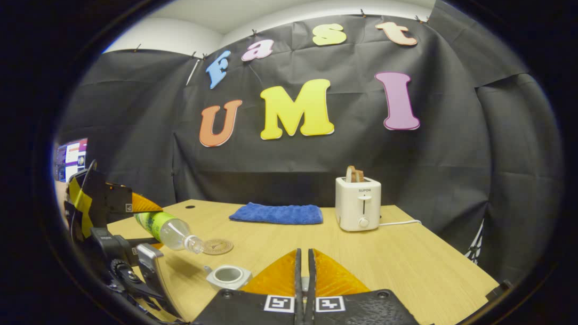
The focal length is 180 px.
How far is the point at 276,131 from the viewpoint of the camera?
0.790m

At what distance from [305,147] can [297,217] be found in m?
0.334

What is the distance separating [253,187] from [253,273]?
0.564m

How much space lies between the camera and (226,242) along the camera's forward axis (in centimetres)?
40.3

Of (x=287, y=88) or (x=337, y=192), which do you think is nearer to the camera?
(x=337, y=192)

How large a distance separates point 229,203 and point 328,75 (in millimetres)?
900

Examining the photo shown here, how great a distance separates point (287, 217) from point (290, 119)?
1.602 feet

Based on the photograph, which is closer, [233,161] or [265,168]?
[265,168]

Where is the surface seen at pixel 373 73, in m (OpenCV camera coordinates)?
(0.360, -0.471, 0.598)

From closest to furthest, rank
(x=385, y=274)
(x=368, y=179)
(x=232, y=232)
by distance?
(x=385, y=274) < (x=232, y=232) < (x=368, y=179)

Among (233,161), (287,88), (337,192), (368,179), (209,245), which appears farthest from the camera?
(233,161)

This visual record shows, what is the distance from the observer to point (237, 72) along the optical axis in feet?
3.109

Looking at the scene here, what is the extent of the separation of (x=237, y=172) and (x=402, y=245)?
0.789 m

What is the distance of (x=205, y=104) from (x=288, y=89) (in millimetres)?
626

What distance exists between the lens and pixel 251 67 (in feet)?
2.962

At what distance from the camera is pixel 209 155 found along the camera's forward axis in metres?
0.929

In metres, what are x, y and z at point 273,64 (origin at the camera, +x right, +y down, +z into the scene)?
(-0.109, -0.649, 0.838)

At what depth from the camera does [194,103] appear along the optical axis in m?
1.068

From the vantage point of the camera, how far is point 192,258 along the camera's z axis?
0.977ft

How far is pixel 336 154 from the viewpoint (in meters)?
0.673

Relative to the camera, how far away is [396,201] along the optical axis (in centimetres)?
59.7

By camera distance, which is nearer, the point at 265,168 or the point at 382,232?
the point at 382,232

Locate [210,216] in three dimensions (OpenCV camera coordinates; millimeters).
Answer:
(-341, 248, 635)
